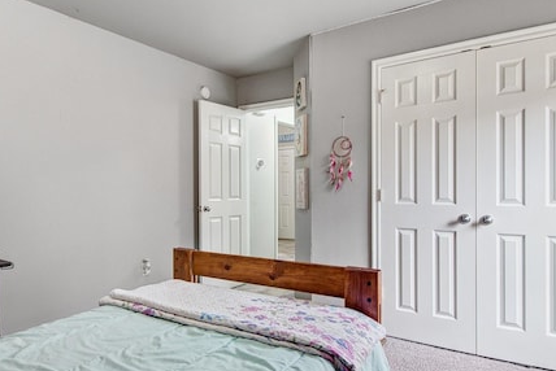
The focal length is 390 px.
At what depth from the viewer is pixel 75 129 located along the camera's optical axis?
290 centimetres

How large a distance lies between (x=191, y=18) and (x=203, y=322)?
252 centimetres

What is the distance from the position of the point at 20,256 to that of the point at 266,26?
262cm

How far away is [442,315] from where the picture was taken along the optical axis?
2964mm

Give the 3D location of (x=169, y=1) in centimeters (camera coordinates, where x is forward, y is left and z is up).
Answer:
(272, 80, 135)

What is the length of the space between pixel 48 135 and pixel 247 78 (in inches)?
103

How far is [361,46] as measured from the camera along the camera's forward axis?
325 cm

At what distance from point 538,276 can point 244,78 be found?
347cm

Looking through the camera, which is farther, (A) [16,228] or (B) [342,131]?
(B) [342,131]

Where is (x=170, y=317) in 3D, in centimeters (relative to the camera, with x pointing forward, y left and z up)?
(139, 40, -49)

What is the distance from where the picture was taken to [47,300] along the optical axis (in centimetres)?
268

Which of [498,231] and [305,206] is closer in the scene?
[498,231]

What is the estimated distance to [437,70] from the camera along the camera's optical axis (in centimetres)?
298

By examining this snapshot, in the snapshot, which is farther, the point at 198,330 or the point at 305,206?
the point at 305,206

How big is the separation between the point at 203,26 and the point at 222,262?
2215mm

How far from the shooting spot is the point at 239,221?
4561 millimetres

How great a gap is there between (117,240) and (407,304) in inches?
94.9

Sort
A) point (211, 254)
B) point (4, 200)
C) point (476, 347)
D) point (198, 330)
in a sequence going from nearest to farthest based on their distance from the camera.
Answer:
point (198, 330) < point (211, 254) < point (4, 200) < point (476, 347)

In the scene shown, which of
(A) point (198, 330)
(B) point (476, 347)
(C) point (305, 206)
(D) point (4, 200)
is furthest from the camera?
(C) point (305, 206)

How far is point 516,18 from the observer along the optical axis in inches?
108

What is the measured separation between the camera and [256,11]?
2.95 metres

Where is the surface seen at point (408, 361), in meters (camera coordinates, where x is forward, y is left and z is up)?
(2.71, -0.84, -1.16)

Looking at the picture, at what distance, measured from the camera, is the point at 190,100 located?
4.07 metres
